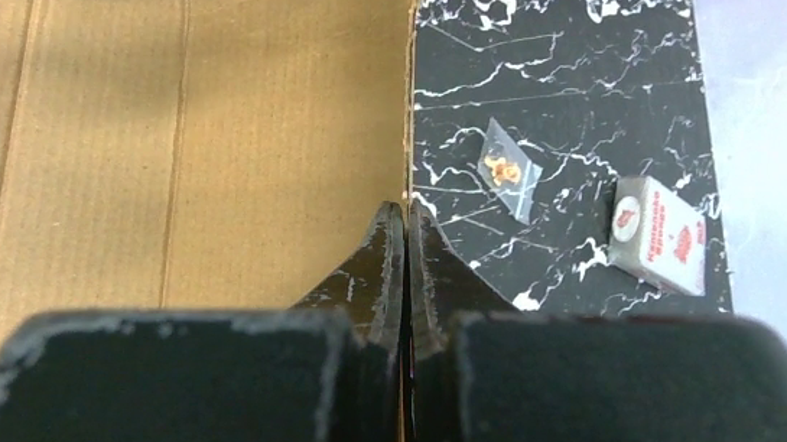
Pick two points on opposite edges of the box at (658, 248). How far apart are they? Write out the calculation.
Actual size ≈ 7.5 cm
Endpoints: (654, 285), (666, 189)
Apparent size = √((666 - 654)² + (285 - 189)²) = 97 px
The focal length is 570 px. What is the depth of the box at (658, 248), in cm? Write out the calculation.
Distance = focal length × actual size / apparent size = 570 × 7.5 / 97 = 44.1 cm
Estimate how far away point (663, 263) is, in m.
0.42
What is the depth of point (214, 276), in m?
0.19
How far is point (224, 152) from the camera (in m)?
0.20
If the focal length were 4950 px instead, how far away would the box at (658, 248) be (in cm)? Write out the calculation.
Distance = focal length × actual size / apparent size = 4950 × 7.5 / 97 = 382.7 cm
